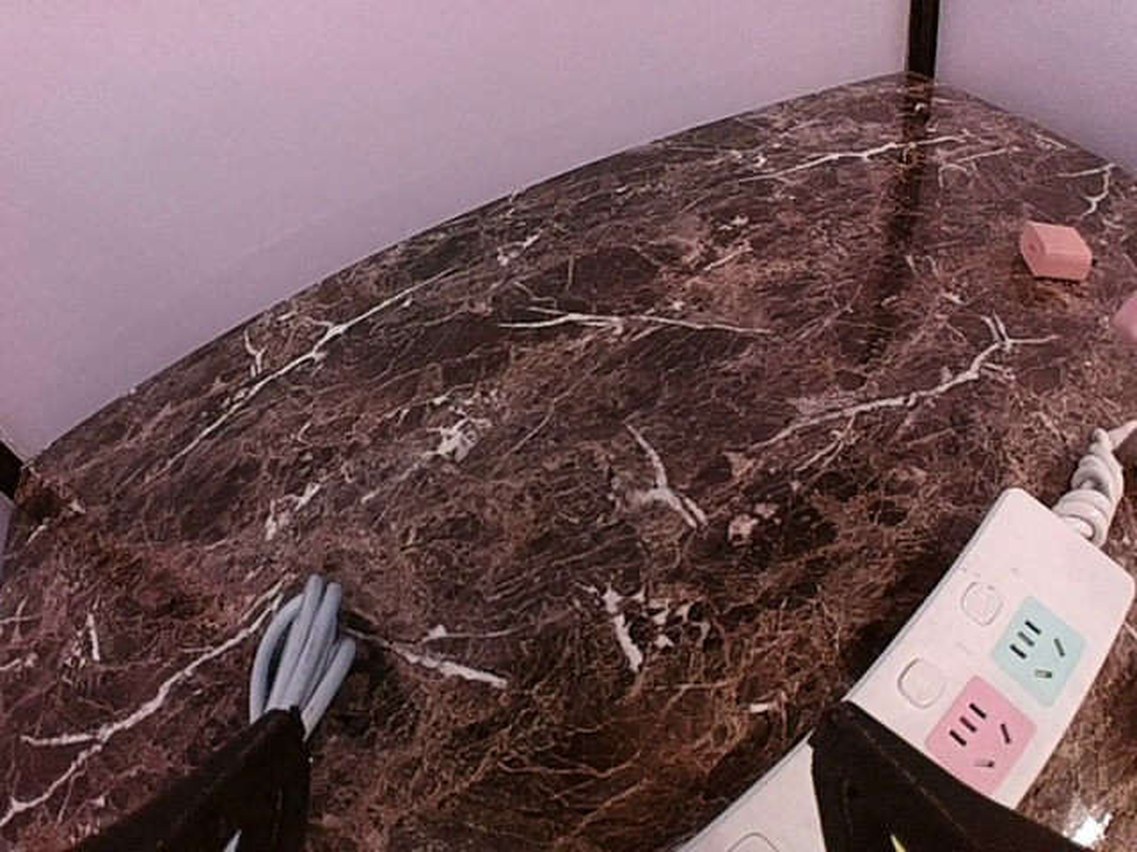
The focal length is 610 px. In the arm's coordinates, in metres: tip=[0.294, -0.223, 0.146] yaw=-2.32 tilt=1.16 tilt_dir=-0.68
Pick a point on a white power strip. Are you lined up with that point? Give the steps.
White power strip: at (985, 678)
Where the gripper would land if lowered straight down: (627, 820)
Error right in the picture ~ 0.134 m
Error up in the picture ~ 0.022 m
Picture right, in the arm's axes = (cos(yaw), sin(yaw)) = (cos(-2.32), sin(-2.32)) = (-0.681, -0.732)
Picture up, in the arm's axes = (-sin(yaw), cos(yaw)) = (0.732, -0.681)
Move = error right * picture right + error up * picture up = 0.134 * (-0.681, -0.732) + 0.022 * (0.732, -0.681) = (-0.075, -0.113) m
Goal = tip + move = (0.294, -0.223) + (-0.075, -0.113) = (0.219, -0.336) m
Distance to move = sqrt((-0.075)**2 + (-0.113)**2) = 0.136 m
Lined up (within 0.02 m)? 0.136 >= 0.02, so no
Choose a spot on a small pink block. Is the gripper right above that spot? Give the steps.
Small pink block: at (1056, 252)
Where the gripper would land if lowered straight down: (627, 820)
Error right in the picture ~ 0.327 m
Error up in the picture ~ 0.268 m
Picture right, in the arm's axes = (cos(yaw), sin(yaw)) = (cos(-2.32), sin(-2.32)) = (-0.681, -0.732)
Picture up, in the arm's axes = (-sin(yaw), cos(yaw)) = (0.732, -0.681)
Move = error right * picture right + error up * picture up = 0.327 * (-0.681, -0.732) + 0.268 * (0.732, -0.681) = (-0.027, -0.422) m
Goal = tip + move = (0.294, -0.223) + (-0.027, -0.422) = (0.267, -0.645) m
Distance to move = sqrt((-0.027)**2 + (-0.422)**2) = 0.423 m
Lined up (within 0.02 m)? 0.423 >= 0.02, so no
